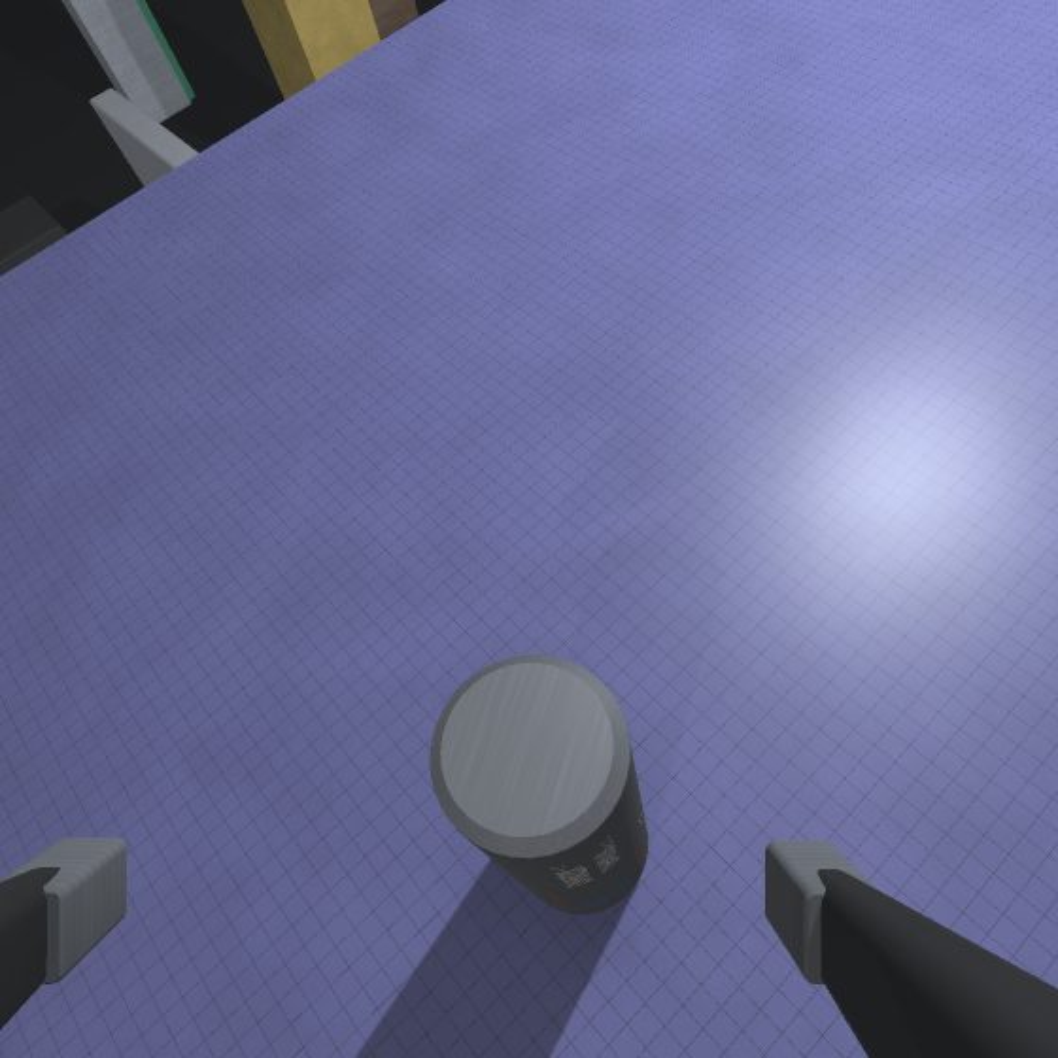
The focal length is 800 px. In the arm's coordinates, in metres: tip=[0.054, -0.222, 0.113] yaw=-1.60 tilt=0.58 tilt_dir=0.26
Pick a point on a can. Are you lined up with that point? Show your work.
Can: pixel (545, 781)
Spot straight below the gripper: (583, 959)
Offset right in the image: about 0.005 m, after correcting for the viewing angle (in raw pixels, the point is left of the landing spot)
Offset up in the image: about 0.031 m
Image right, in the arm's axes = (cos(yaw), sin(yaw)) = (cos(-1.60), sin(-1.60)) = (-0.029, -1.000)
Image up, in the arm's axes = (-sin(yaw), cos(yaw)) = (1.000, -0.029)
Move = offset right * image right + offset up * image up = 0.005 * (-0.029, -1.000) + 0.031 * (1.000, -0.029) = (0.031, -0.006) m
Target = tip + move = (0.054, -0.222) + (0.031, -0.006) = (0.085, -0.228) m
Length of the move = sqrt(0.031^2 + (-0.006)^2) = 0.032 m
Lined up (within 0.02 m)? 0.032 >= 0.02, so no
